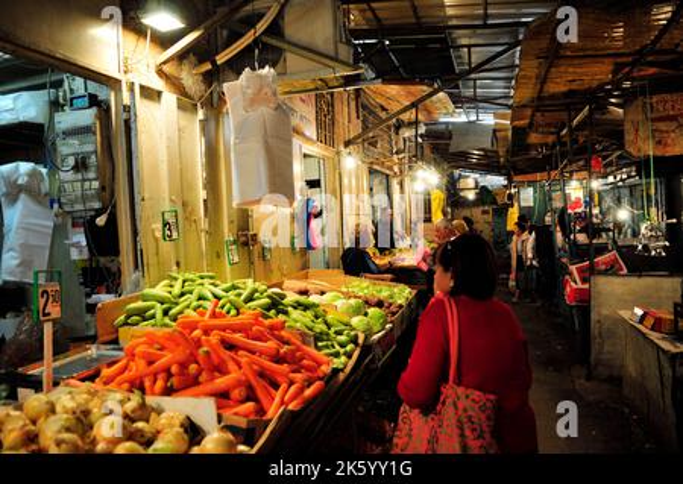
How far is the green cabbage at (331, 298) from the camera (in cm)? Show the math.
Endpoints: (321, 301), (344, 297)
Actual size ≈ 30.8 cm
Apparent size = √((344 - 321)² + (301 - 297)²) = 23 px
Focal length ≈ 510 px
Depth = focal length · actual size / apparent size = 510 · 30.8 / 23 = 683.0 cm
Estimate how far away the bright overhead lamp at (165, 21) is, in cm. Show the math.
Endpoints: (142, 23), (180, 18)
Actual size ≈ 34.2 cm
Apparent size = √((180 - 142)² + (23 - 18)²) = 38 px
Depth = focal length · actual size / apparent size = 510 · 34.2 / 38 = 459.0 cm
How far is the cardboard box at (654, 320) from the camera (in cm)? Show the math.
Endpoints: (639, 321), (674, 326)
Actual size ≈ 37.1 cm
Apparent size = √((674 - 639)² + (326 - 321)²) = 35 px
Depth = focal length · actual size / apparent size = 510 · 37.1 / 35 = 540.6 cm
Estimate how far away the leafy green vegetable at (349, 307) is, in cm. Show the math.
Endpoints: (336, 309), (365, 306)
Actual size ≈ 36.0 cm
Apparent size = √((365 - 336)² + (309 - 306)²) = 29 px
Depth = focal length · actual size / apparent size = 510 · 36.0 / 29 = 633.1 cm
